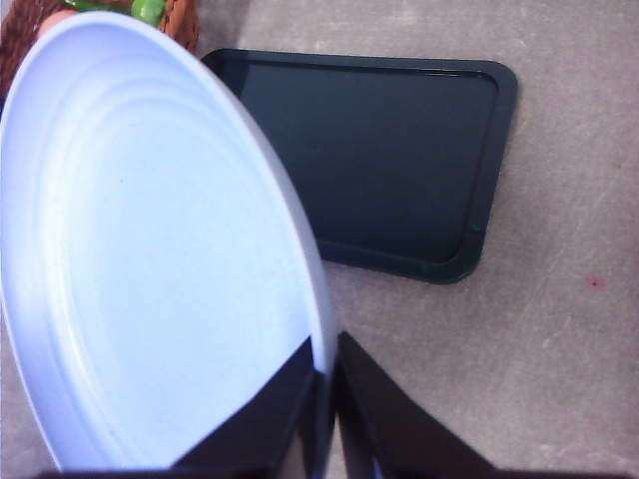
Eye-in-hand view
What depth would a depth sensor at the camera report for the spot at (210, 24)?
about 43.5cm
Where in the image can you see a light-blue plate?
(150, 250)
what is distance between the spot at (618, 211) and the spot at (192, 164)
about 25.2cm
